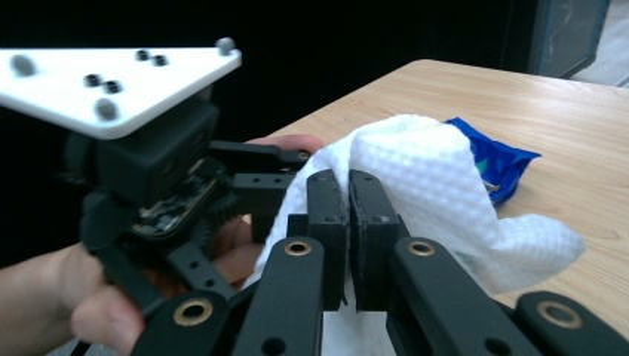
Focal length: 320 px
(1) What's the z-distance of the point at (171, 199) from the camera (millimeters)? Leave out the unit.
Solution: 129
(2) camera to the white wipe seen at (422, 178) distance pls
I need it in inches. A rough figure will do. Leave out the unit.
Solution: 4
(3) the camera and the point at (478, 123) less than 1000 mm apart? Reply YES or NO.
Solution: YES
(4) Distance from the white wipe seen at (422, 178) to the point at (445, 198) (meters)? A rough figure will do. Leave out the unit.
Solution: 0.01
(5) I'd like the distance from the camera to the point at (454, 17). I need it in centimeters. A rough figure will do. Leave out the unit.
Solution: 123
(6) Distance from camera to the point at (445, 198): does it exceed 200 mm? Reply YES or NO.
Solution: NO
